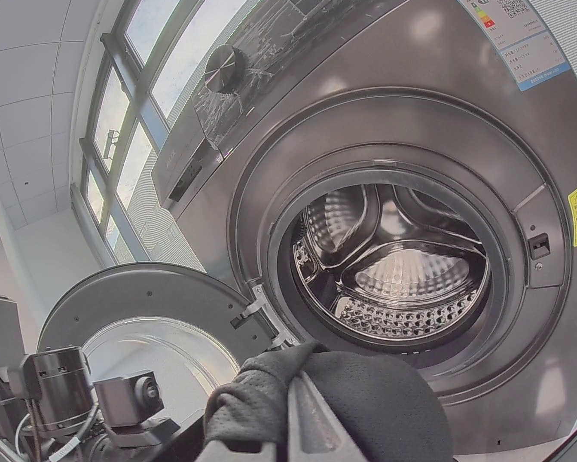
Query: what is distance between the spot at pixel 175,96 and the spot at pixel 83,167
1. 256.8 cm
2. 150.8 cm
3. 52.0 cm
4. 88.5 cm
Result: 1
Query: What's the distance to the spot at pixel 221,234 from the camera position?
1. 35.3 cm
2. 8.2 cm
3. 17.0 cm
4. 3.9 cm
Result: 1
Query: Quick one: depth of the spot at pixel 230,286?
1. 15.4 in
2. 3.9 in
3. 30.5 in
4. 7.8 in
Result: 1
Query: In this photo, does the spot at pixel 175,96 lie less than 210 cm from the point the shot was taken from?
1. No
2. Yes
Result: 2
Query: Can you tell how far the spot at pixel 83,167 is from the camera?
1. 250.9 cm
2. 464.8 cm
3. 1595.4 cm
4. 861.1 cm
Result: 1
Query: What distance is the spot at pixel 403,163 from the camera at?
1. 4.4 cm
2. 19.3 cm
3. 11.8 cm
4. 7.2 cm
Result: 2
